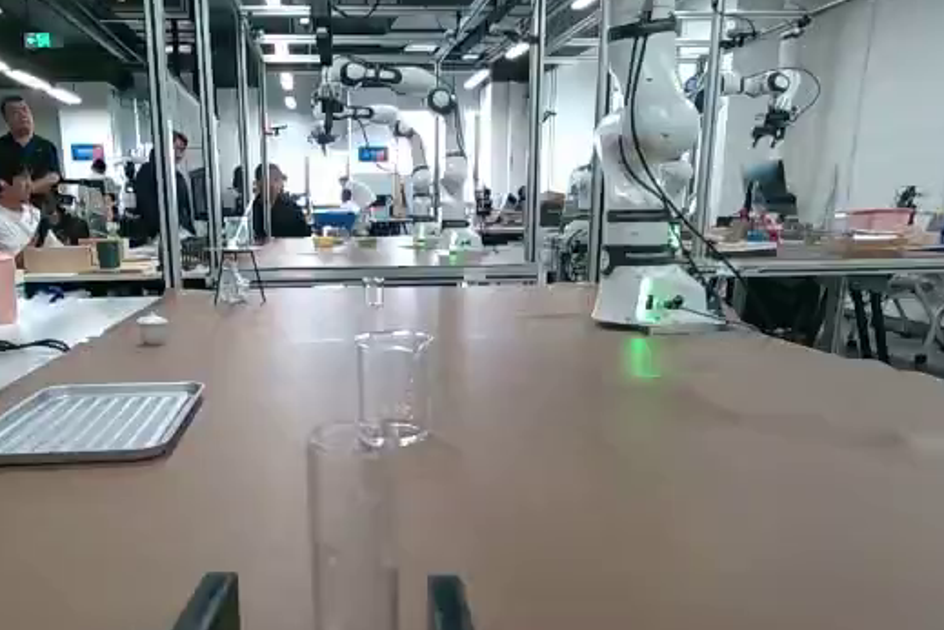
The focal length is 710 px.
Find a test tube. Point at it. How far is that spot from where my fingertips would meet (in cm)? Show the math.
Where the fingertips would meet: at (335, 607), depth ~ 15.6 cm
Test tube: at (351, 481), depth ~ 13.2 cm
Forward = object depth - fingertip depth = 13.2 - 15.6 = -2.4 cm
Right of the fingertips ~ 0.4 cm
Down from the fingertips ~ -3.1 cm
Total distance = sqrt(forward**2 + right**2 + down**2) = sqrt((-2.4)**2 + 0.4**2 + (-3.1)**2) = 3.9 cm
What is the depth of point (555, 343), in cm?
114.1
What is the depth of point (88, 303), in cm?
179.2
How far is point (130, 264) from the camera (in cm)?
274.1
